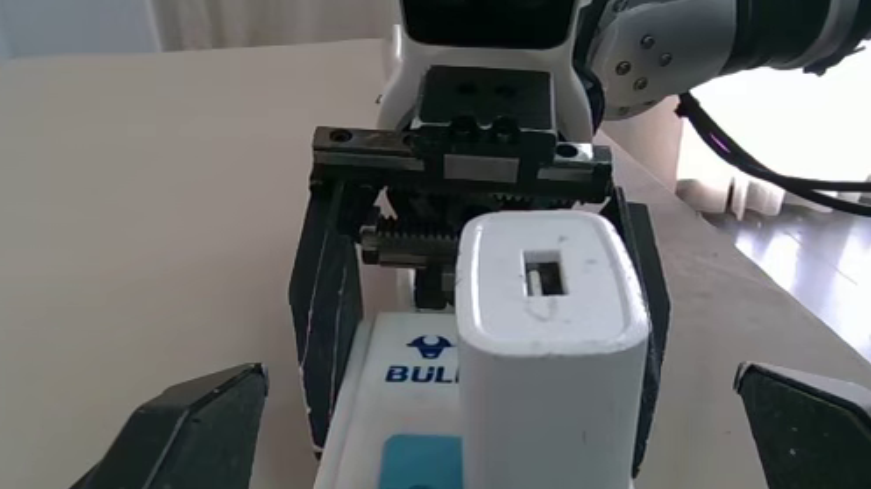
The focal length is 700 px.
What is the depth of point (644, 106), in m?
0.292
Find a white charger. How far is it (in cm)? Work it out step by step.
Position in the image: (551, 307)
Edge pixels: (461, 410), (637, 405)
Size in pixels = sqrt((637 - 461)**2 + (410 - 405)**2) = 176 px
Physical size ~ 2.2 cm
Distance from the camera = focal length * physical size / size in pixels = 700 * 2.2 / 176 = 8.8 cm
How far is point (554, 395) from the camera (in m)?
0.084
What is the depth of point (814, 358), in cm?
22.3
